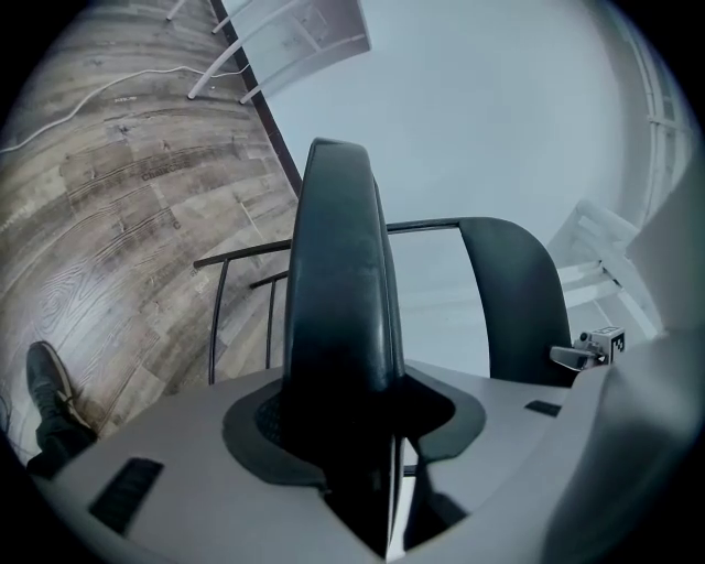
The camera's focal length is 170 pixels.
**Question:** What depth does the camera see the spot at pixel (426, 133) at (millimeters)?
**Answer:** 691 millimeters

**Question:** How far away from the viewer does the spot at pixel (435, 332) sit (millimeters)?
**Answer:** 819 millimeters

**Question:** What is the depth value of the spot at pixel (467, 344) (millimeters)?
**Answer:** 728 millimeters

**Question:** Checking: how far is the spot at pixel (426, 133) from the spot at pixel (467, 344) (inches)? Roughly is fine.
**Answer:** 45 inches

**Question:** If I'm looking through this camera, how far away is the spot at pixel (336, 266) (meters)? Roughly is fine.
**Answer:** 0.09 meters

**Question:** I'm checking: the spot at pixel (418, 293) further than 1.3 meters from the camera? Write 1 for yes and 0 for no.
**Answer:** 0

